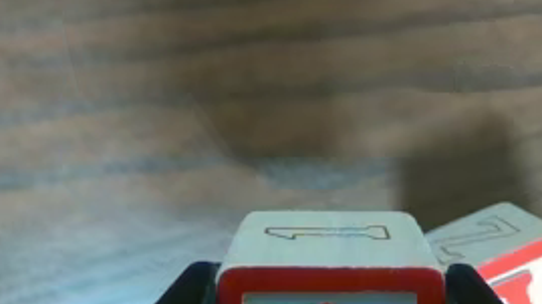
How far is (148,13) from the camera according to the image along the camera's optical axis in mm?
150

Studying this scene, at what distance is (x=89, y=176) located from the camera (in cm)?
15.4

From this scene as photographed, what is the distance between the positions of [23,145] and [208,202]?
0.043m

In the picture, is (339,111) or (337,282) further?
(339,111)

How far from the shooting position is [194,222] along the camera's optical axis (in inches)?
6.16

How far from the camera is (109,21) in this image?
0.150 meters

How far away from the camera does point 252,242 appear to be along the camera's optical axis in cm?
9.6

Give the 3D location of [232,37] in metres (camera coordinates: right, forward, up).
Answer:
(-0.009, 0.152, 0.027)

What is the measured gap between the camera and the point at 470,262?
0.432 feet

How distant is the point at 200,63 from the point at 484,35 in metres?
0.069

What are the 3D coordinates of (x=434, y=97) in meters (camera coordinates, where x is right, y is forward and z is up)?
(0.039, 0.155, 0.013)

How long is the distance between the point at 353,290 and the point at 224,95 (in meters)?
0.077

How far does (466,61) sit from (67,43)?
9.4 centimetres

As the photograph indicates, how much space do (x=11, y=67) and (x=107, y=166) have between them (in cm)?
3.1

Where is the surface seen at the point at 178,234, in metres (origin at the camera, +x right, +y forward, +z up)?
(-0.021, 0.157, -0.018)

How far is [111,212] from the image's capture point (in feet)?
0.510

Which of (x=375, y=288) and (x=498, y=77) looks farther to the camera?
(x=498, y=77)

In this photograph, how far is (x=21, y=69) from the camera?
0.495ft

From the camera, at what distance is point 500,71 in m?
0.155

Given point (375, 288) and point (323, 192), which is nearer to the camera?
point (375, 288)
